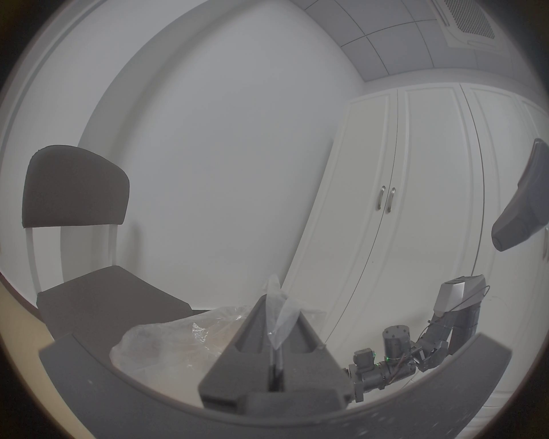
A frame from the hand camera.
### The spot at [347, 315]: how much farther than the spot at [374, 317] in centimetres? Round it. Just the number.
8

### What's the distance from my viewpoint to the spot at [238, 161] in centimetres? Round it. Just the number.
76

### For this image, is the spot at [238, 184] less than 40 cm away from the camera?
No.

### which one closer to camera, the spot at [379, 257] or the spot at [293, 211]?
spot at [379, 257]

### The spot at [381, 175] — depth in centimetres? Round it. Just the number.
57

### Estimate the distance that separates the spot at [293, 211] and the spot at [238, 161]. In centimetres, please. Round it. Just the number.
52

